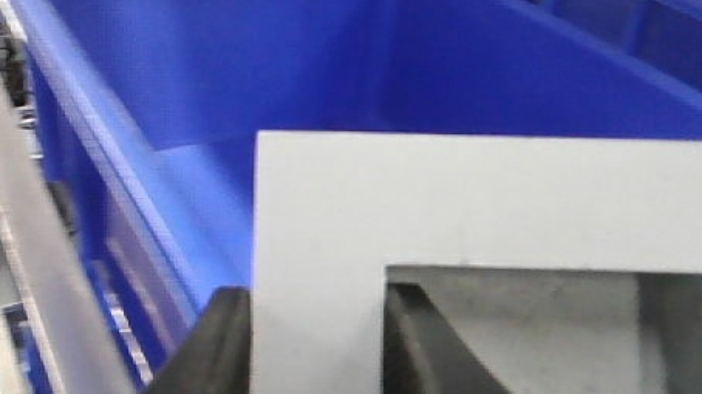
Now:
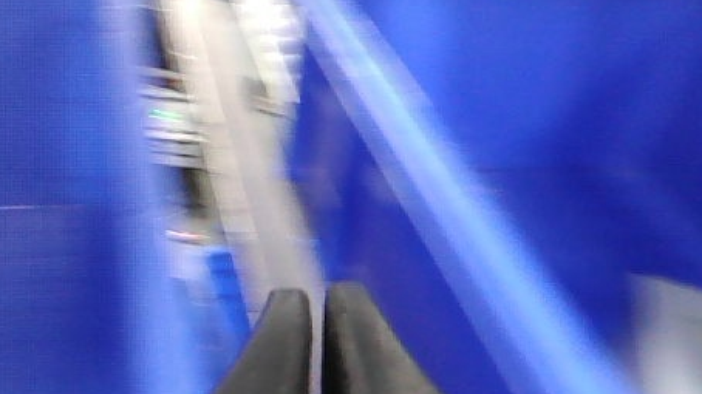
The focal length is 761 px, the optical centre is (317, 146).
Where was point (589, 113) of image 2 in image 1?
[324, 73]
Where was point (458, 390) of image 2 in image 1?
[175, 317]
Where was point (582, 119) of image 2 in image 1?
[319, 79]
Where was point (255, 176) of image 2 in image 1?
[19, 184]
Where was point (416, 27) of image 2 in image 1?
[144, 21]
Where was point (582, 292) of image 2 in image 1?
hidden
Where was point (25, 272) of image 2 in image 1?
out of view
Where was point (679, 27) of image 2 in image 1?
out of view
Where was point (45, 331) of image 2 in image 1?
out of view
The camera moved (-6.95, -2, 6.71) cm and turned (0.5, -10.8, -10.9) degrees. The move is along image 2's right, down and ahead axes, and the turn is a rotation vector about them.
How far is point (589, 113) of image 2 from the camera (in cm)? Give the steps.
Match in image 1: (324, 73)
Lens distortion: small
With the camera's turn undone = (324, 73) rotated by (-0.5, 10.8, 10.9) degrees = (482, 95)
Parallax in x = 482 - 589 = -107 px
Pixels from centre = 482 - 317 = 165 px
Depth = (focal length · move right - pixels from centre · move ahead) / parallax = (761 · (-6.95) - 165 · 6.71) / (-107) = (-5288.95 - 1107.15) / (-107) = -6396.1 / (-107) = 59.8 cm
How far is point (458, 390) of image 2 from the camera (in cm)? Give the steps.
Match in image 1: (175, 317)
Lens distortion: small
With the camera's turn undone = (175, 317) rotated by (-0.5, 10.8, 10.9) degrees = (289, 304)
Parallax in x = 289 - 458 = -169 px
Pixels from centre = 289 - 317 = -28 px
Depth = (focal length · move right - pixels from centre · move ahead) / parallax = (761 · (-6.95) - (-28) · 6.71) / (-169) = (-5288.95 - (-187.88)) / (-169) = -5101.07 / (-169) = 30.2 cm
